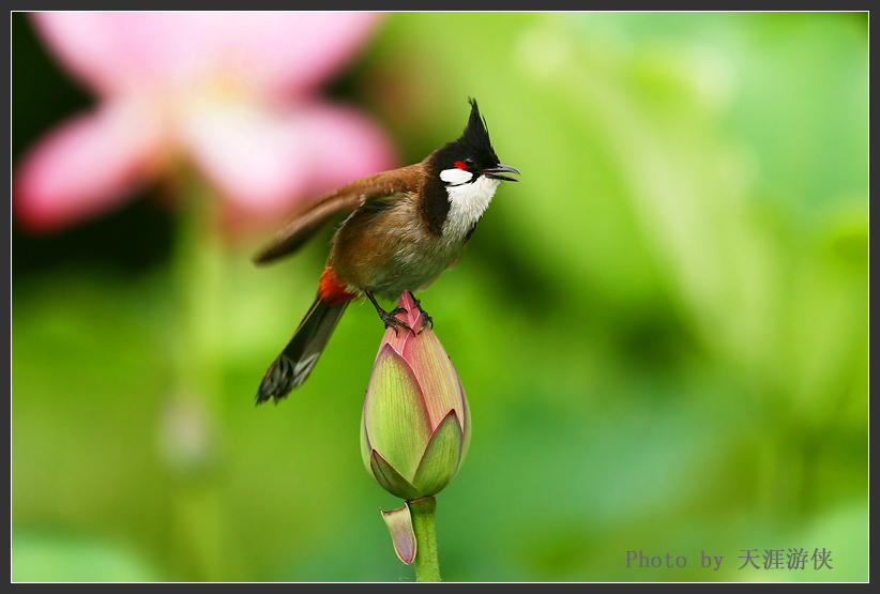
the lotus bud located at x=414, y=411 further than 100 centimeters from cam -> no
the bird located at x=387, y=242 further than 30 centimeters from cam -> yes
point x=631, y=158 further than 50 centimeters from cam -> yes
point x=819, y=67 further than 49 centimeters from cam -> yes
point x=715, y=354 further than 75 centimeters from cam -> yes
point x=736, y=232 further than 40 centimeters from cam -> yes
